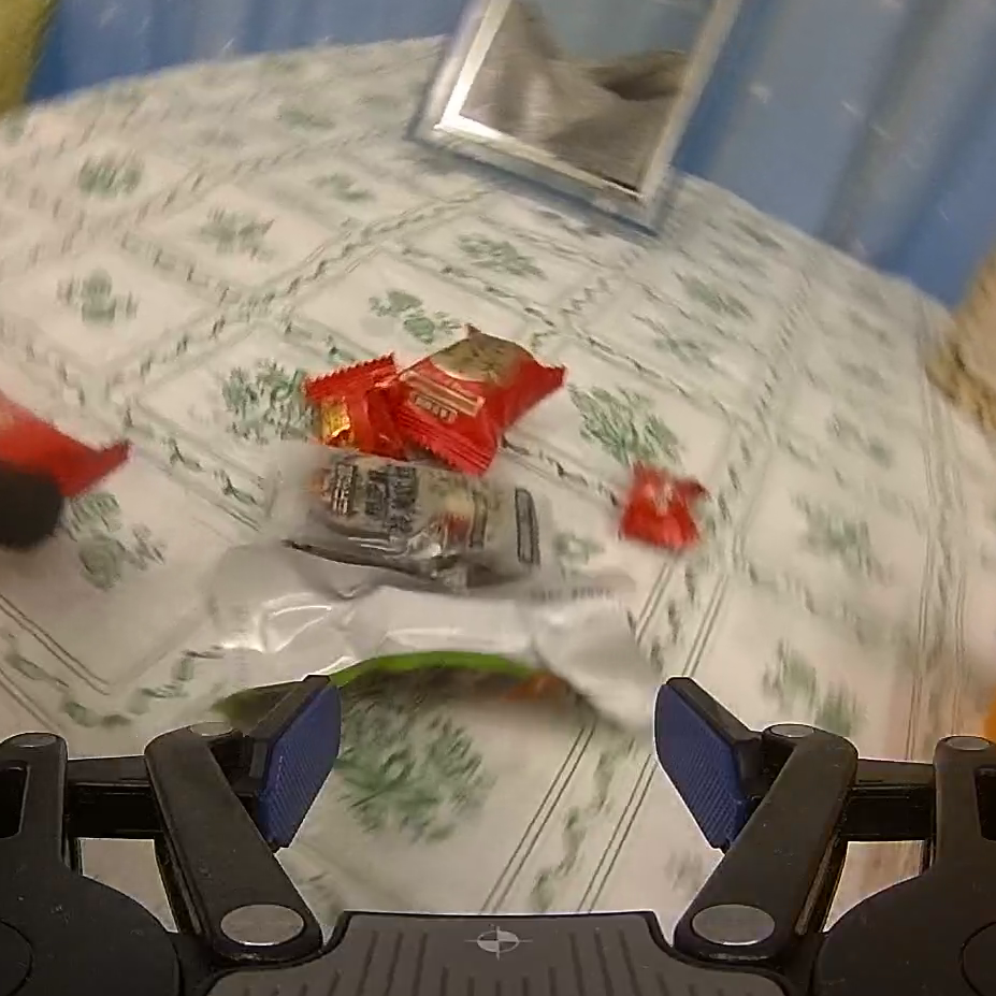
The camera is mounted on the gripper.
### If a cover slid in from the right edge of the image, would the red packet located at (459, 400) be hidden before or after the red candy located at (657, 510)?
after

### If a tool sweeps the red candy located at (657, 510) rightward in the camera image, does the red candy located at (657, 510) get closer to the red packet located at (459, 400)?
no

